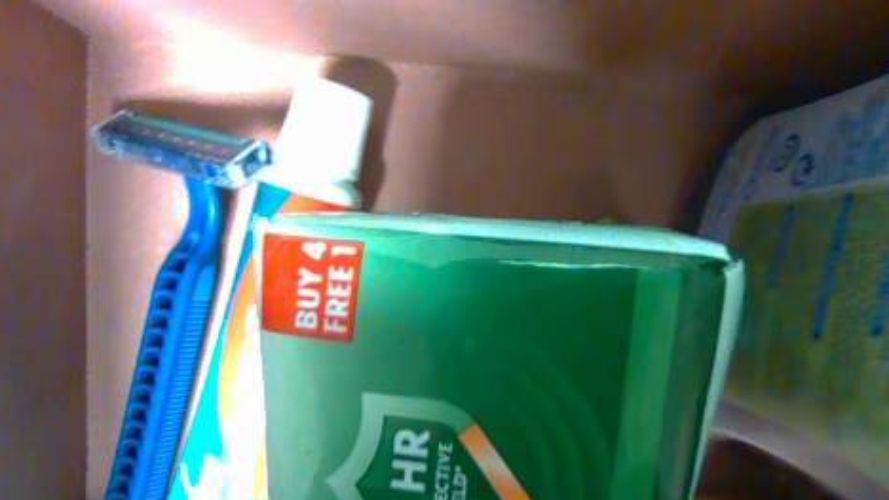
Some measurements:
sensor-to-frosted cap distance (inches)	5
